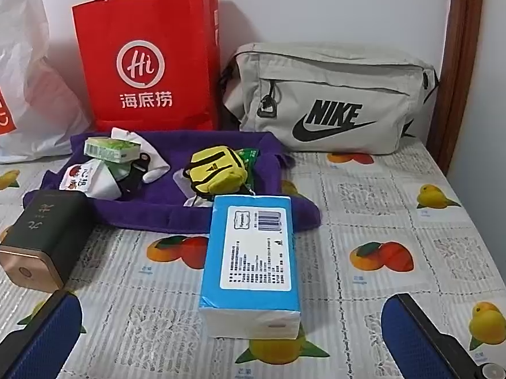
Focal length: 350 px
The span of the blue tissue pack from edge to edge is eighty-six millimetres.
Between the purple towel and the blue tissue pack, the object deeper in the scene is the purple towel.
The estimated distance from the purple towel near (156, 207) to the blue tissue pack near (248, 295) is one hundred eighty-six millimetres.
